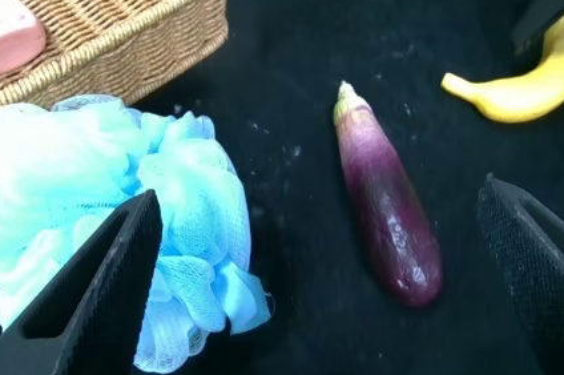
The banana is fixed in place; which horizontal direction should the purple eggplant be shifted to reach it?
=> right
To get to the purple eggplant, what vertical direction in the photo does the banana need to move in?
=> down
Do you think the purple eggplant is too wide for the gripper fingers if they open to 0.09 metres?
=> Nope.
